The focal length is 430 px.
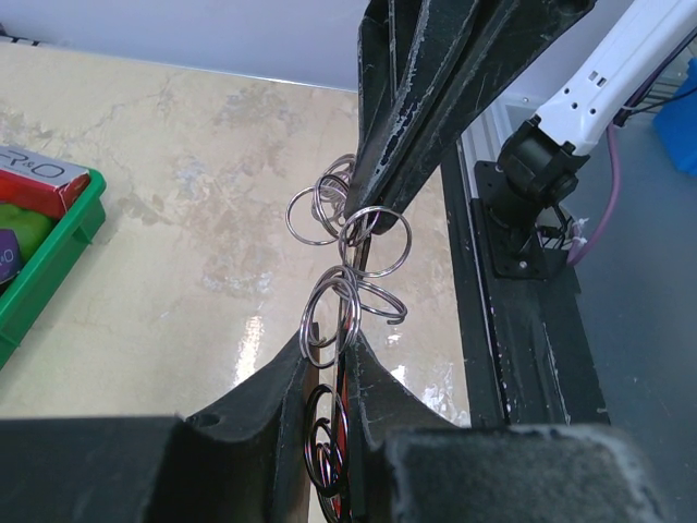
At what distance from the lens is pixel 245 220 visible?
52.3 centimetres

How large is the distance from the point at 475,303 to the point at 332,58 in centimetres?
46.9

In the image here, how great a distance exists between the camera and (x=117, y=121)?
580mm

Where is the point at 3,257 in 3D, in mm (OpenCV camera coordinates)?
(-299, -6, 357)

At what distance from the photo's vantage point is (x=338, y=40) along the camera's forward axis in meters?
0.675

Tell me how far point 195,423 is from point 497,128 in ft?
2.352

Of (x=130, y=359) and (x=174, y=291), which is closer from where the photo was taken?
(x=130, y=359)

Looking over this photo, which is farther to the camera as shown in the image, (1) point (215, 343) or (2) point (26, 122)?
(2) point (26, 122)

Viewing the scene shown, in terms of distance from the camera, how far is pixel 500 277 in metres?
0.527

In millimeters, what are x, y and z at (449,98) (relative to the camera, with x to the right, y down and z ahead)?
(26, -46, 116)

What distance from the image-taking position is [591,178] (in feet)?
2.153

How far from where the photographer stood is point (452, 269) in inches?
20.94

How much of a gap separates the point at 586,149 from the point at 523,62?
39.0 cm

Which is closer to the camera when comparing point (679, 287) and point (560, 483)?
point (560, 483)

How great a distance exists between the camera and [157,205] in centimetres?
51.5

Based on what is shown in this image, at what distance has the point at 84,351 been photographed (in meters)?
0.411

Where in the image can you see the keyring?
(327,316)

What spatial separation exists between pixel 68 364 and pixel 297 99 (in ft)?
1.567
